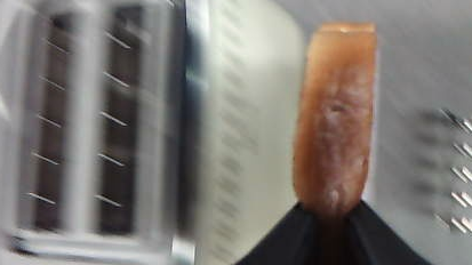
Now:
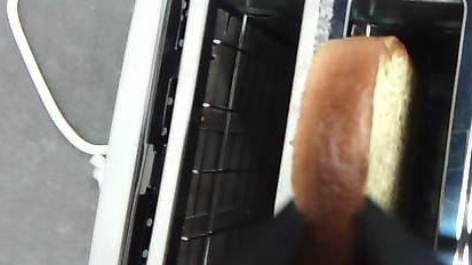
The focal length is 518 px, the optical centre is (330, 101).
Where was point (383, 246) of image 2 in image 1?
on the gripper
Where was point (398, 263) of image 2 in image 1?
on the gripper
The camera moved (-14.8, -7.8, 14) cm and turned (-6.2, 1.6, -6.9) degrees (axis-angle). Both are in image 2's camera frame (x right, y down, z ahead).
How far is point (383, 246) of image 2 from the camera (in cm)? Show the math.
Same point in image 1: it moves with the camera, so can't triangulate
Estimated depth ≈ 9.8 cm
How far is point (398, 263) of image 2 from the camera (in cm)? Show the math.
Same point in image 1: it moves with the camera, so can't triangulate
Estimated depth ≈ 9.2 cm
